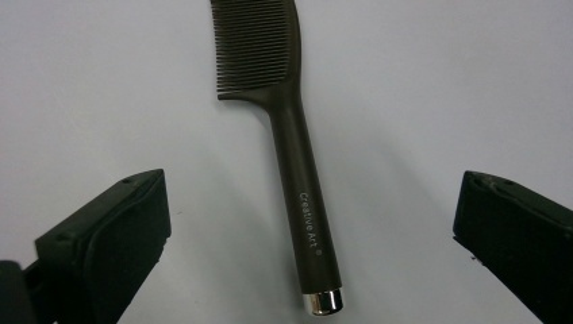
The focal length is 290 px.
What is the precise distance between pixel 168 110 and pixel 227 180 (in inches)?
2.00

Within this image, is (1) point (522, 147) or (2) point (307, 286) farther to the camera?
(1) point (522, 147)

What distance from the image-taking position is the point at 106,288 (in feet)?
0.195

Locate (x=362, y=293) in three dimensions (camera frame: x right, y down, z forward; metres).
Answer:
(0.039, 0.067, 0.148)

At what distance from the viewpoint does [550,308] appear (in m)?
0.065

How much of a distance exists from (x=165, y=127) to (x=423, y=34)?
17.6 cm

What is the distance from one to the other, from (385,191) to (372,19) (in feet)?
0.378

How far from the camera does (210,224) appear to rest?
146mm

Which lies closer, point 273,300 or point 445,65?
point 273,300

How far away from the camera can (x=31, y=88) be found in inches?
5.98

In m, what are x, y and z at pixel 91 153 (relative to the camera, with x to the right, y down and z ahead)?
(-0.098, -0.005, 0.148)

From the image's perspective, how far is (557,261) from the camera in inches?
2.46

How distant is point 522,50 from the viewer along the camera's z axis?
204mm

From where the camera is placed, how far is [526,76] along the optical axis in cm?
19.9

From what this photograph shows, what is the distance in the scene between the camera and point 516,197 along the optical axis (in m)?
0.071

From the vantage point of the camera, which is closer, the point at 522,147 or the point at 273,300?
the point at 273,300

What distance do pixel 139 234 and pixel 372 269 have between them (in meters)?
0.120

